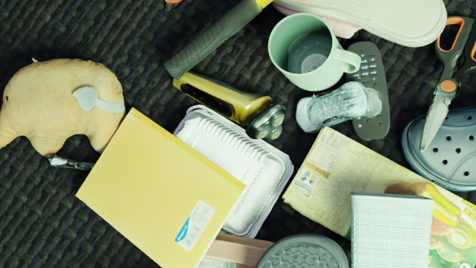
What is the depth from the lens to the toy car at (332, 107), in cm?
84.5
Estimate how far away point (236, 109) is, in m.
0.84
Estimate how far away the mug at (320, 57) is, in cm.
82.7
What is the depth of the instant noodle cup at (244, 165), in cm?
85.0
